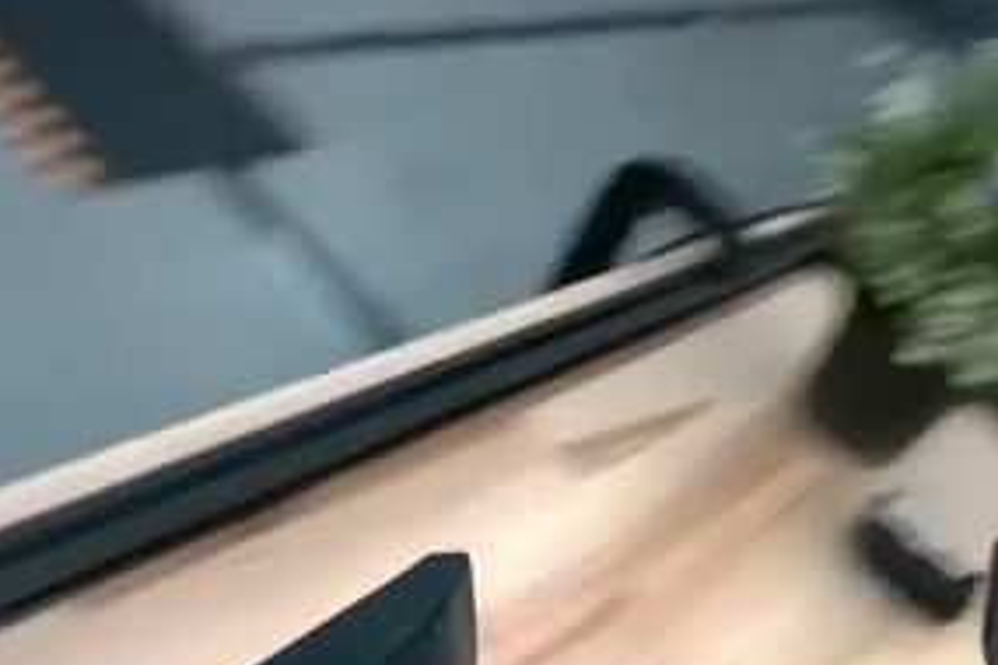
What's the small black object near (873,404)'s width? about 61mm
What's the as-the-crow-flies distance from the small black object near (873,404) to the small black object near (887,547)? about 77mm
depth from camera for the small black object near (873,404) about 547mm
